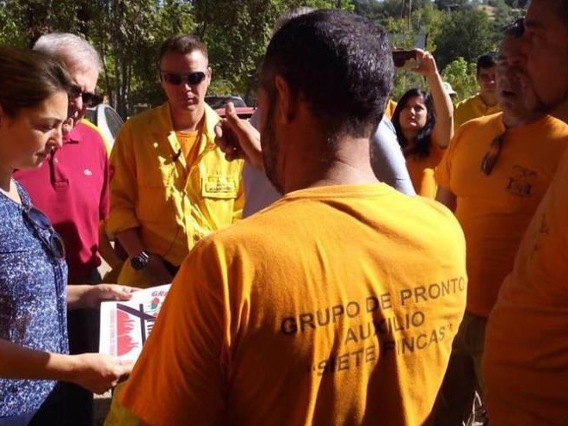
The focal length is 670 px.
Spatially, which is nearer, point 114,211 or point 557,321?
point 557,321

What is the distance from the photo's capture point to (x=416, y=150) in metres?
4.88

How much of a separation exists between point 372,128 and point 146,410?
0.69 metres

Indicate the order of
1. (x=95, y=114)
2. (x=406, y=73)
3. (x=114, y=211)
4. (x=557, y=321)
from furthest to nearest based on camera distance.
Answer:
(x=406, y=73), (x=95, y=114), (x=114, y=211), (x=557, y=321)

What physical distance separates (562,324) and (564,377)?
0.14 meters

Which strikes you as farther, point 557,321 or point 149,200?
point 149,200

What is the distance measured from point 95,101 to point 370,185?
7.09ft

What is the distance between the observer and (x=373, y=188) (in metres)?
1.30

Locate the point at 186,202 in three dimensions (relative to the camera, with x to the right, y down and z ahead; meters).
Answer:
(-0.50, -0.05, 3.42)

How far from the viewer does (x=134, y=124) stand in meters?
3.57

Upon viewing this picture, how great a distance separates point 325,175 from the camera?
1292mm

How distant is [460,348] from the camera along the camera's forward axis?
317cm

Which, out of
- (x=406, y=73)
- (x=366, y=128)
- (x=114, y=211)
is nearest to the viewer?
(x=366, y=128)

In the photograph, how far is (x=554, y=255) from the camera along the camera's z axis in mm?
1703

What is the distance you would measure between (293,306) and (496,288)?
6.90ft

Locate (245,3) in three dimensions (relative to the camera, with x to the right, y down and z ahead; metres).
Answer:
(-1.05, -5.72, 18.27)

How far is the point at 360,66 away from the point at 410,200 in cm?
29

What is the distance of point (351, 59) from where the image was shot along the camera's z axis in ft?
4.11

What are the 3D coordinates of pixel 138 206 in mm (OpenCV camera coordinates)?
(-760, -36, 3477)

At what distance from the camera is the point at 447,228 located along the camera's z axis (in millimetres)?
1402

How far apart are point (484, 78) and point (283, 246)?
476 centimetres

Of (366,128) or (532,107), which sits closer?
(366,128)

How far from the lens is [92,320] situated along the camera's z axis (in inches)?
112
